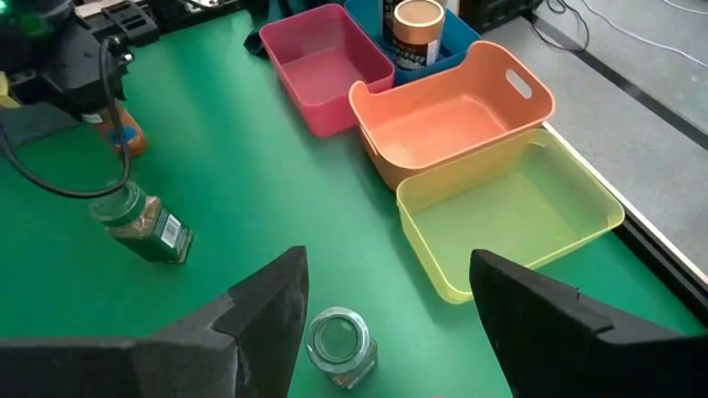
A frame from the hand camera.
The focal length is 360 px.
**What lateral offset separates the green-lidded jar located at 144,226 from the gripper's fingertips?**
0.209 meters to the left

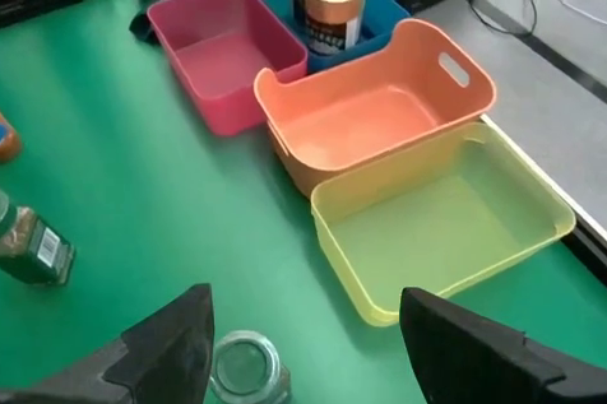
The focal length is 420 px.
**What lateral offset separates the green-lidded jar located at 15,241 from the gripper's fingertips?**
0.213 meters to the left

